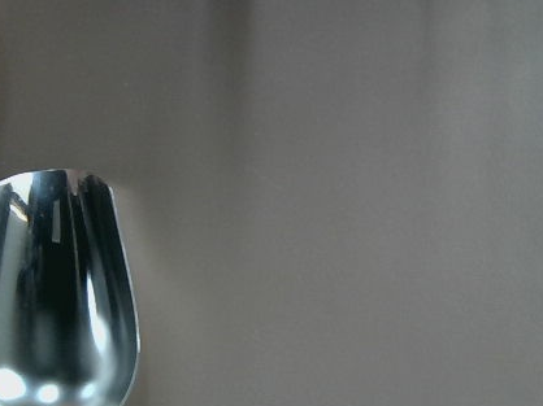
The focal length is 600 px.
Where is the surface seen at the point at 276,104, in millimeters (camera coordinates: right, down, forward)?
(3, -57, 344)

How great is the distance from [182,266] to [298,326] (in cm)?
7.4

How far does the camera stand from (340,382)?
341 mm

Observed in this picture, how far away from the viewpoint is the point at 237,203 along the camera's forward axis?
0.341 metres

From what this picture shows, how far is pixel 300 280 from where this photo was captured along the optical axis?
1.122ft

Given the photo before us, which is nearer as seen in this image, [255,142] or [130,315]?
[130,315]

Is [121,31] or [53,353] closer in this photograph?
[53,353]

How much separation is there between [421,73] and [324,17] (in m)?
0.065

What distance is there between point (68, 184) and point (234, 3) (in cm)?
13.8

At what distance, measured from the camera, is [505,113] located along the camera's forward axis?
350mm

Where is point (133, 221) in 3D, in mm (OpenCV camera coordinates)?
(-78, 10, 338)

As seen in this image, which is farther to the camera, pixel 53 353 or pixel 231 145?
pixel 231 145

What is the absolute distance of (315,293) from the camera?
1.122ft

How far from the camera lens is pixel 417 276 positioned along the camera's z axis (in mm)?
345

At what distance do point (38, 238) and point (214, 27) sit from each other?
0.496ft

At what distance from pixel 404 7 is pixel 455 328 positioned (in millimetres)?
189

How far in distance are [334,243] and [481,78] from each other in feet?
0.425

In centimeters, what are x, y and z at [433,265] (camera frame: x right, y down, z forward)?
(9.3, 3.6, 34.6)

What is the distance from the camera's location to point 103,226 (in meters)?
0.319

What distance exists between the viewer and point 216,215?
34.0cm

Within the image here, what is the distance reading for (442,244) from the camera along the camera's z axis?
34.7cm
